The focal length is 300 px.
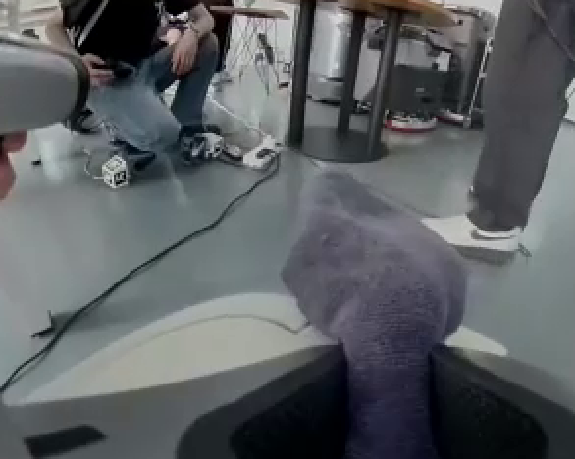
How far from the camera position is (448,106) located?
2.166 meters

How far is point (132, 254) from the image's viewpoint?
0.812 m

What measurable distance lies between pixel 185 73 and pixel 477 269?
144.7cm

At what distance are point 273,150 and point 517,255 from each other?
3.509ft

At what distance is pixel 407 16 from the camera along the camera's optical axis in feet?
3.633

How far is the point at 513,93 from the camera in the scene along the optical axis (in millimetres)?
554

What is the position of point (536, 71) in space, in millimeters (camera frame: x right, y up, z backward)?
(595, 400, -494)

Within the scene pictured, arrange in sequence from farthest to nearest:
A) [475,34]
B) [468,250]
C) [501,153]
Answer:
[475,34]
[468,250]
[501,153]

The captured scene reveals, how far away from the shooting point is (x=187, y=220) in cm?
94.0

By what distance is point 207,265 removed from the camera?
2.552 ft

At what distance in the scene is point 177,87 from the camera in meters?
1.368

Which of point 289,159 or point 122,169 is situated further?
point 289,159

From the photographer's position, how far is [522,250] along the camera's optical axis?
0.790m

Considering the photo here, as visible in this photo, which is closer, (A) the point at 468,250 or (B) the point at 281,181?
(A) the point at 468,250

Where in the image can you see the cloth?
(375, 299)

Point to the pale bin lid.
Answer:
(179, 346)

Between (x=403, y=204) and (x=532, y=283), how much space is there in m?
0.533

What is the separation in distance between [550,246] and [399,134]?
1.252m

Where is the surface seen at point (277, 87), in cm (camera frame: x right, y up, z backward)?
(-15.1, 138.6, -278.8)
